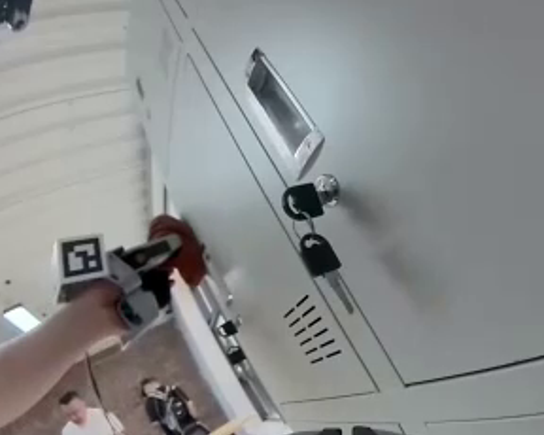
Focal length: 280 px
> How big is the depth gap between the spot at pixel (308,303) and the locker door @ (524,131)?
14.7cm.
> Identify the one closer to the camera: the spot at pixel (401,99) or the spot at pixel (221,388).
The spot at pixel (401,99).
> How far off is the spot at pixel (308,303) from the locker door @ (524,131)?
19.2cm.
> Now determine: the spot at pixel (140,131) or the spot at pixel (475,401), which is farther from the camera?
The spot at pixel (140,131).
